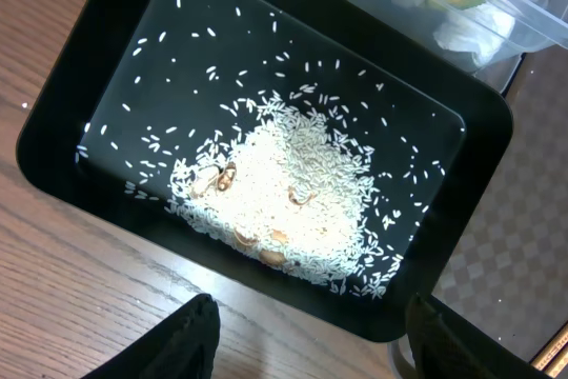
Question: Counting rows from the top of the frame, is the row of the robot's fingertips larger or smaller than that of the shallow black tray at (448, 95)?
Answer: larger

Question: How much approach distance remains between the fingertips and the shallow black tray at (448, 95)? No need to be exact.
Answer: 7in

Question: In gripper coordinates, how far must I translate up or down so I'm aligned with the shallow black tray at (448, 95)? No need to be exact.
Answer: up by 1in

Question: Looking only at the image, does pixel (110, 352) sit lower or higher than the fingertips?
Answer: lower

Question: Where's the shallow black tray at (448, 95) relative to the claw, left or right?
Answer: right

